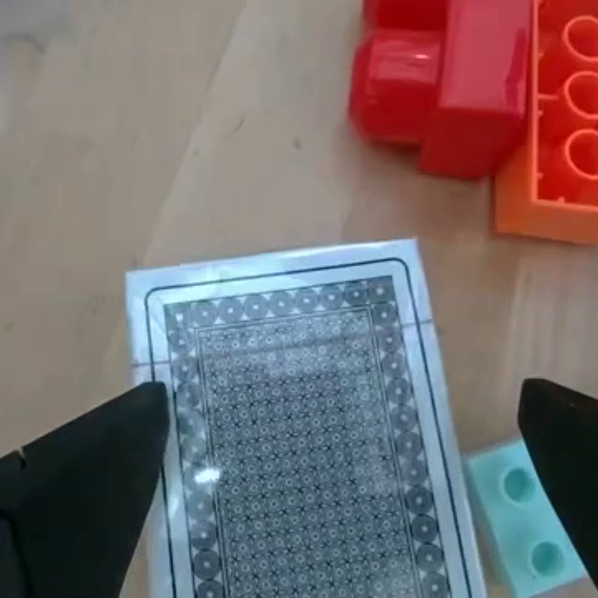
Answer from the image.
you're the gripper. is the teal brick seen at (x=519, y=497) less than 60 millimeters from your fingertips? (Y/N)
Y
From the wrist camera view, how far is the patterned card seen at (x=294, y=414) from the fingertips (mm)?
10 millimeters
